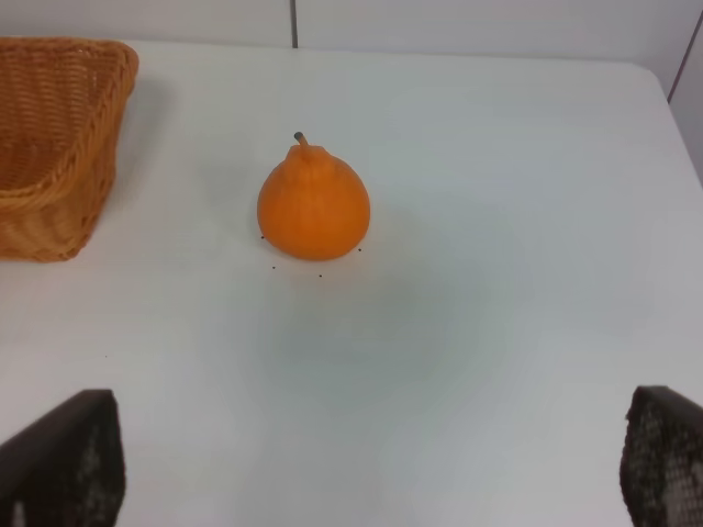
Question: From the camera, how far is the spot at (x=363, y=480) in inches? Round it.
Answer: 15 in

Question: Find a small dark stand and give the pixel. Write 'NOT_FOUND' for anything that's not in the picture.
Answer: NOT_FOUND

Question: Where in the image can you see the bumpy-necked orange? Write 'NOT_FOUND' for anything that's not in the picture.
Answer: (x=315, y=208)

